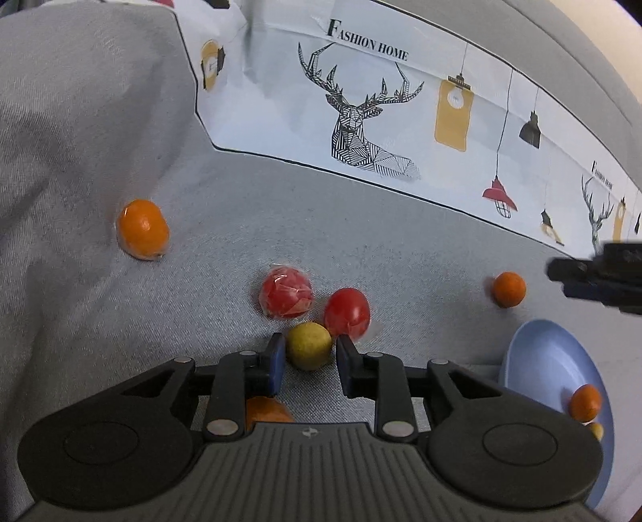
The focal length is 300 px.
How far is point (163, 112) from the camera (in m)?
0.20
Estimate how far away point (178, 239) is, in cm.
20.6
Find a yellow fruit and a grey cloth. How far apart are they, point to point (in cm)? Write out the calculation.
Yellow fruit: at (310, 346), depth ~ 15.7 cm
Grey cloth: at (361, 225), depth ~ 27.2 cm
Offset in the image plane ~ 9.4 cm
Depth offset = 27.2 - 15.7 = 11.5 cm
Total distance = sqrt(offset in the image plane**2 + depth offset**2) = sqrt(9.4**2 + 11.5**2) = 14.9 cm
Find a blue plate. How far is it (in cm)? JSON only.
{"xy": [542, 357], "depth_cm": 21.2}
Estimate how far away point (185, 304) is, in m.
0.17
